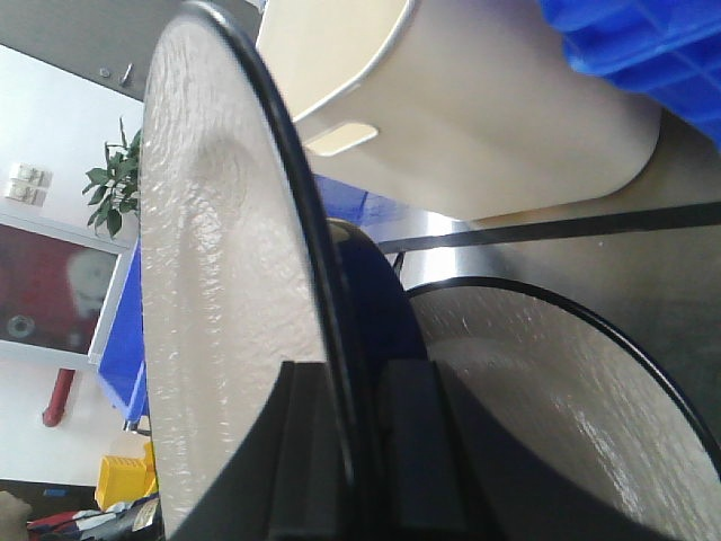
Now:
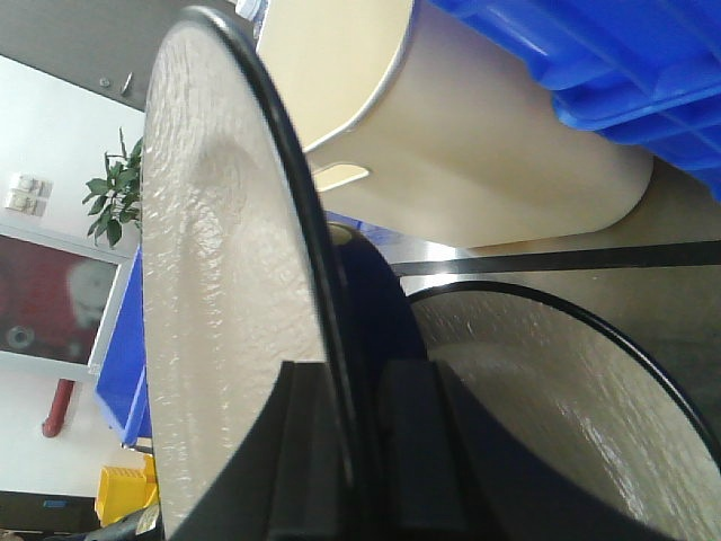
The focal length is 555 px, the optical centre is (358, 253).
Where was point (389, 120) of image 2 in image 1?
[399, 72]
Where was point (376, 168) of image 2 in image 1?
[385, 127]
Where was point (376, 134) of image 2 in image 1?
[386, 88]
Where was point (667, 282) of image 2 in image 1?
[674, 243]
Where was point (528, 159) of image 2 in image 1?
[537, 117]
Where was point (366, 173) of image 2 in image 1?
[374, 133]
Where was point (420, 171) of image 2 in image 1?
[429, 131]
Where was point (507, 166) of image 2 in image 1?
[516, 124]
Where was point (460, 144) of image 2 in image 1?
[469, 100]
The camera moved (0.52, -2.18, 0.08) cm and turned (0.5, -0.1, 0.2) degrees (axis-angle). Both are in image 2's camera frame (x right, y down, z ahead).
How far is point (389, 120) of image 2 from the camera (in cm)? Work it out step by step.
In image 1: (399, 72)
Lens distortion: small
Corrected for the turn = (399, 72) rotated by (-0.5, 0.1, -0.2) degrees = (399, 77)
Shift in y = 77 - 120 = -43 px
Pixels from centre = 77 - 253 = -176 px
Depth = (focal length * move down - pixels from centre * move ahead) / shift = (555 * (-2.18) - (-176) * 0.08) / (-43) = (-1209.9 - (-14.08)) / (-43) = -1195.82 / (-43) = 27.8 cm
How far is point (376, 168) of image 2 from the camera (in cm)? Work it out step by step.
In image 1: (385, 127)
Lens distortion: small
Corrected for the turn = (385, 127) rotated by (-0.5, 0.1, -0.2) degrees = (385, 132)
Shift in y = 132 - 168 = -36 px
Pixels from centre = 132 - 253 = -121 px
Depth = (focal length * move down - pixels from centre * move ahead) / shift = (555 * (-2.18) - (-121) * 0.08) / (-36) = (-1209.9 - (-9.68)) / (-36) = -1200.22 / (-36) = 33.3 cm
